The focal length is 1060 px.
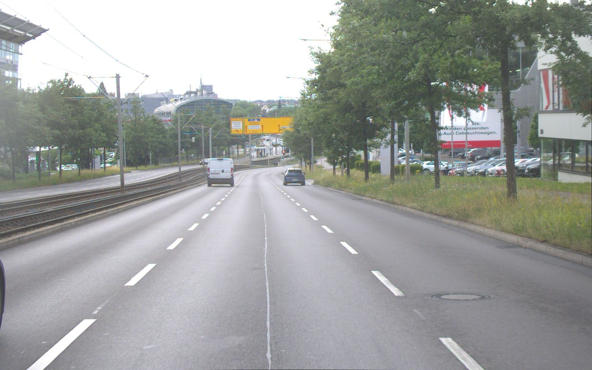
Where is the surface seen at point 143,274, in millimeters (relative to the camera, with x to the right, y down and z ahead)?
(-2129, 1312, 14985)

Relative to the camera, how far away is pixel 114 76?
2575 inches

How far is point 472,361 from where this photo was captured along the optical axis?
8341 mm

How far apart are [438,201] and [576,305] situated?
2204 centimetres

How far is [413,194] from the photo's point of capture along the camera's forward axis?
40.3m

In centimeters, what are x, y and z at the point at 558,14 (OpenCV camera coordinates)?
(579, -363, 2314)

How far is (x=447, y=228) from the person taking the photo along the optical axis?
25524 millimetres

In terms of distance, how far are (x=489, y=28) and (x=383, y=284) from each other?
13.4 meters

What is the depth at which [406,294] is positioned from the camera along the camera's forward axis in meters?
12.6

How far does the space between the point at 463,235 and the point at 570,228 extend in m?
4.71

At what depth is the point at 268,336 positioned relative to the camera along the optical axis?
9559mm

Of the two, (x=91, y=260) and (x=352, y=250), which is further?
(x=352, y=250)

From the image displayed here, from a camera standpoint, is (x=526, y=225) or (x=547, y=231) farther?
(x=526, y=225)

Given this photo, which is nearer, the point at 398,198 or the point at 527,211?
the point at 527,211

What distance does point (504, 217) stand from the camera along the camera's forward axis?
24.5 meters

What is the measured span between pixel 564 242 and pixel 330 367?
11159 mm

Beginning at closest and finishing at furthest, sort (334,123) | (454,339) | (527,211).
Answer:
(454,339) < (527,211) < (334,123)

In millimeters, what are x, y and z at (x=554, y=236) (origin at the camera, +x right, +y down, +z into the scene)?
(4784, 996, 19391)

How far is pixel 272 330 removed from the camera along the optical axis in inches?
381

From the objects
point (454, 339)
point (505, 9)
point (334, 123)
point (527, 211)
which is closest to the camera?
point (454, 339)

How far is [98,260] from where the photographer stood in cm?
1699

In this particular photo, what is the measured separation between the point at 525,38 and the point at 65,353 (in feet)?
63.7

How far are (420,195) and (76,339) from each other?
29.9m
